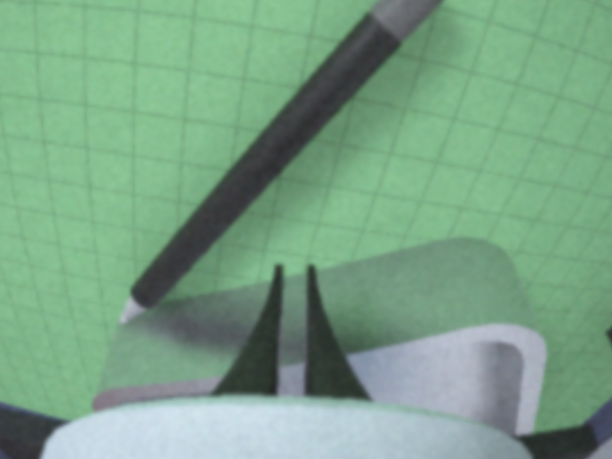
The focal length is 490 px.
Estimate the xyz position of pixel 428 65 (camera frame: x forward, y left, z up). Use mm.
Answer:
(111, -30, 39)

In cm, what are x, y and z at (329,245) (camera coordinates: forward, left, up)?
(14.9, -0.7, -0.5)

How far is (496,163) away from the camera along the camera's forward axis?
0.130 meters

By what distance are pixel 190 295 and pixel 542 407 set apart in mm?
196

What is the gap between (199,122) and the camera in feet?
0.396

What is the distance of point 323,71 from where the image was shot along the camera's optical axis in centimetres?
10.4

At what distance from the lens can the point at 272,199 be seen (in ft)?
0.451

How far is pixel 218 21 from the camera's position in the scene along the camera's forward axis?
103 millimetres

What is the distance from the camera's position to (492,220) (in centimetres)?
14.4

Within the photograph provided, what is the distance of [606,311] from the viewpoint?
179mm

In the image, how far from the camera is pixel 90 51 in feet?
0.349
